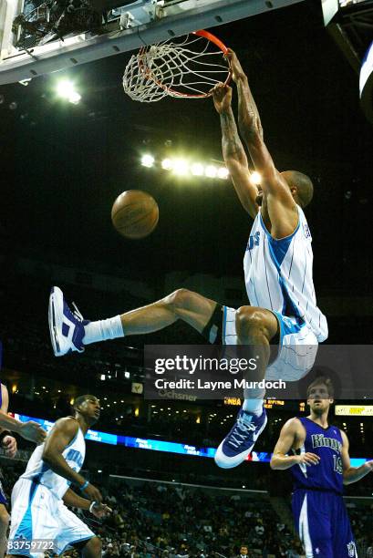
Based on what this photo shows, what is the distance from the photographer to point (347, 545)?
207 inches

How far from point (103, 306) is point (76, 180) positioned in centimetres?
646

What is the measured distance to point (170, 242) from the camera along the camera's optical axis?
22.1 m

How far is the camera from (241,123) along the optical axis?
5090 mm

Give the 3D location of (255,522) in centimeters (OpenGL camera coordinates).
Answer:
(244, -860, -2317)

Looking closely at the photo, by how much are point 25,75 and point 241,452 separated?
3444 millimetres

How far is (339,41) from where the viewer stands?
4.57 m

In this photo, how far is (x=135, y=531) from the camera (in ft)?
62.8

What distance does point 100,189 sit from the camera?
66.8 ft

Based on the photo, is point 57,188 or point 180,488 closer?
point 57,188

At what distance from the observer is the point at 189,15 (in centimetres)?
459

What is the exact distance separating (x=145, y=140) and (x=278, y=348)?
12266 millimetres

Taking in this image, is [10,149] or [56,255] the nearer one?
[10,149]

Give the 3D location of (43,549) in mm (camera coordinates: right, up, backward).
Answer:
(-1238, -2338, -5684)

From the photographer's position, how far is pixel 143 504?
23.2m

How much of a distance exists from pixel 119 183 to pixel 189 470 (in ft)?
42.4

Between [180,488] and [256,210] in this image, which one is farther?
[180,488]

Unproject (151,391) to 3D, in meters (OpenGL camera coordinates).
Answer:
(-1.41, -4.57, -26.70)

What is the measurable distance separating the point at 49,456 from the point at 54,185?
15.4m

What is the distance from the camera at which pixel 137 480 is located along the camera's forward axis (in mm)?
26391

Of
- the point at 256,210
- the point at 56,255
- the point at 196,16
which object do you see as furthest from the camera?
the point at 56,255

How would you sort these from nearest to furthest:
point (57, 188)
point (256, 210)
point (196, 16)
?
point (196, 16) < point (256, 210) < point (57, 188)

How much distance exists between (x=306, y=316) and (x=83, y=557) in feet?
10.3
